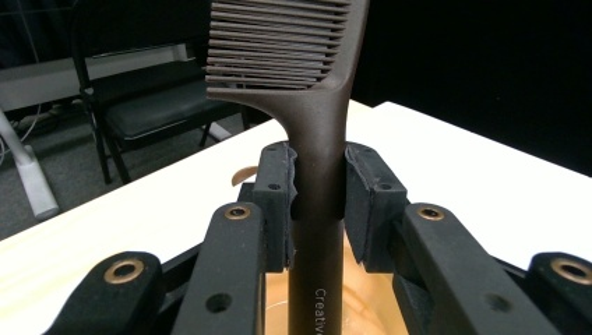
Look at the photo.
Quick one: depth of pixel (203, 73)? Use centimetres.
105.7 cm
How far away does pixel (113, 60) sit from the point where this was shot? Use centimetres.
127.3 cm
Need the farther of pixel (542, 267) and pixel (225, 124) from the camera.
pixel (225, 124)
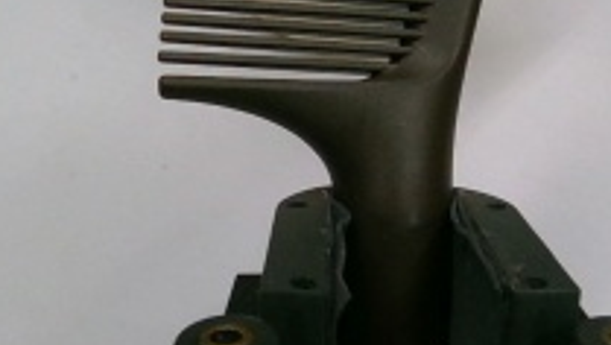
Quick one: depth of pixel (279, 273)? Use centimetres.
8.1 cm
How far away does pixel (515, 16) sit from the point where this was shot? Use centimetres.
29.7 cm
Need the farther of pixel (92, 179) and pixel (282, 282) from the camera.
pixel (92, 179)
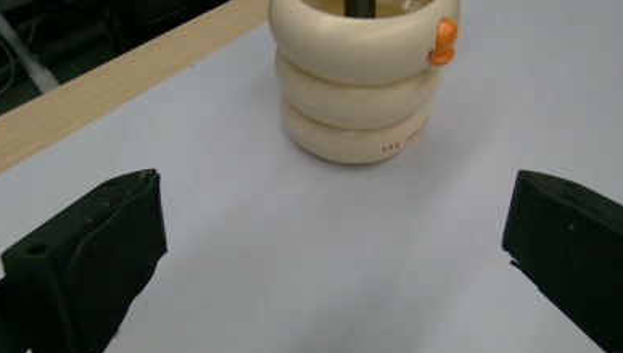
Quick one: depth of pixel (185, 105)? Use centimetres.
27.5 cm
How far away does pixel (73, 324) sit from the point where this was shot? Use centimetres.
6.1 cm
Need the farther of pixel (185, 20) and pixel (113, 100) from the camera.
pixel (185, 20)
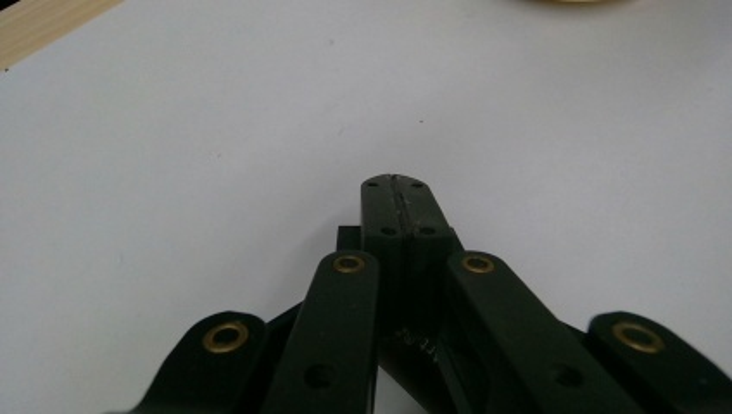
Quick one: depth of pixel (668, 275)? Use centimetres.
11.1 cm
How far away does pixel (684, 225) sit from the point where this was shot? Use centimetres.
11.7 cm
